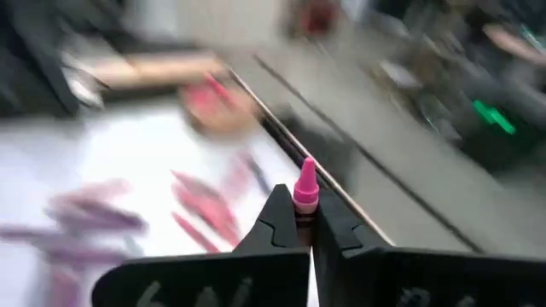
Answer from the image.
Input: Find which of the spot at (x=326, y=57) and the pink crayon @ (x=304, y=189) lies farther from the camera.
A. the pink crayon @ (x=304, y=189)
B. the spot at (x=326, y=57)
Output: B
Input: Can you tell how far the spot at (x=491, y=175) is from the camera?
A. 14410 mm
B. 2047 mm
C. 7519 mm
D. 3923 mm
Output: B
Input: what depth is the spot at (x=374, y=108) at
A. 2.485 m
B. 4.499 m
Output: A
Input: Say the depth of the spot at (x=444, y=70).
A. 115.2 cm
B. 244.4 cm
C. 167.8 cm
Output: B
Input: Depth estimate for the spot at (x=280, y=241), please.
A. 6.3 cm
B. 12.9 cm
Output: A
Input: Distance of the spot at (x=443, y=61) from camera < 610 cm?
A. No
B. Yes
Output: B
